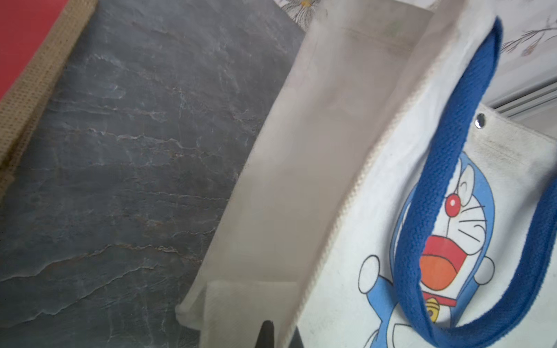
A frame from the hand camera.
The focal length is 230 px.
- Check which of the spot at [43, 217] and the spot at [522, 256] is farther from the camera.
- The spot at [522, 256]
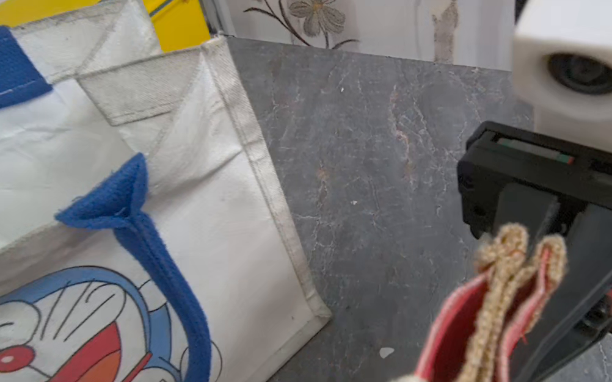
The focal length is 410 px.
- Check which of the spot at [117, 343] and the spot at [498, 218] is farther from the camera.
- The spot at [117, 343]
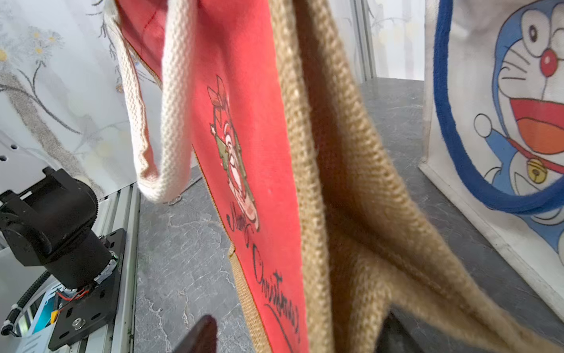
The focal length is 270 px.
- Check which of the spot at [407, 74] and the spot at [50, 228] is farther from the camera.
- The spot at [407, 74]
